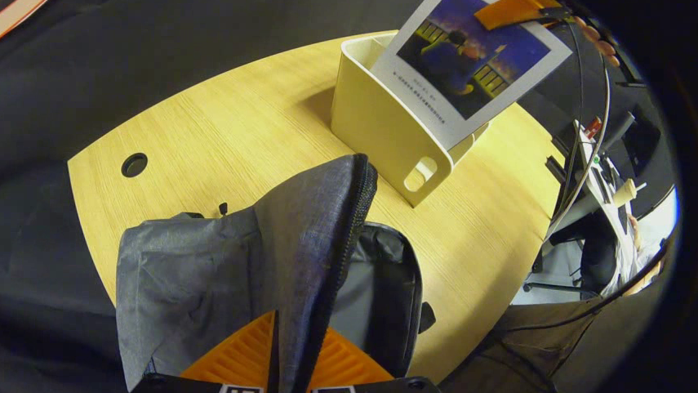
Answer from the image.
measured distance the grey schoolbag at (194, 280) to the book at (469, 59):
46.3 cm.
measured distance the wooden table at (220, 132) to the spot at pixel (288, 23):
36.6 cm.
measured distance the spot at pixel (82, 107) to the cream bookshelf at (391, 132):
55.0 cm.
